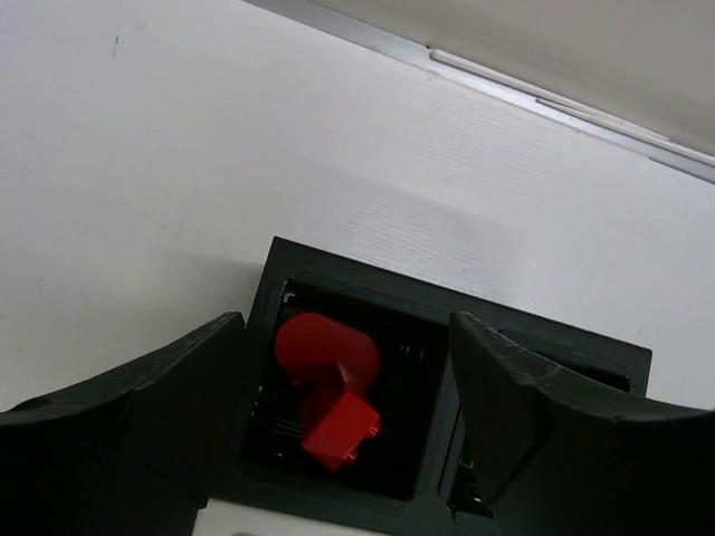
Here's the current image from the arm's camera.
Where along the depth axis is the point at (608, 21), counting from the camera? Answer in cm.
30.0 cm

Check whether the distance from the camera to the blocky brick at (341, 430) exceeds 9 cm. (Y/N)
Y

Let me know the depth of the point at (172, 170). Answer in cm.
30.1 cm

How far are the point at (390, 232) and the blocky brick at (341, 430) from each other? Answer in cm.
17.1 cm

